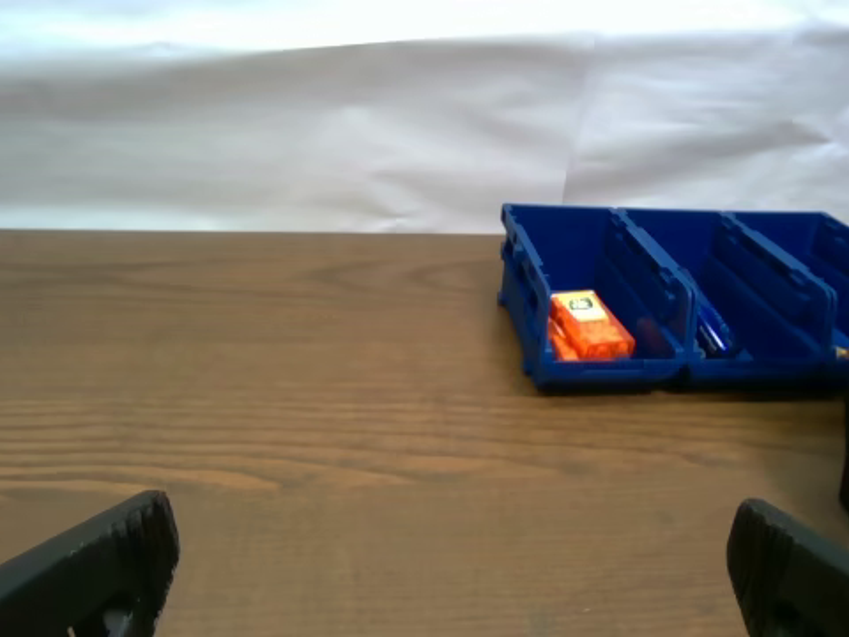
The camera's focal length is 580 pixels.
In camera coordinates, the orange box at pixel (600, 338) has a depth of 15.1 inches.
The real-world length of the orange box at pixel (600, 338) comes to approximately 2.4 inches.
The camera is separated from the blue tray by 16.6 inches.
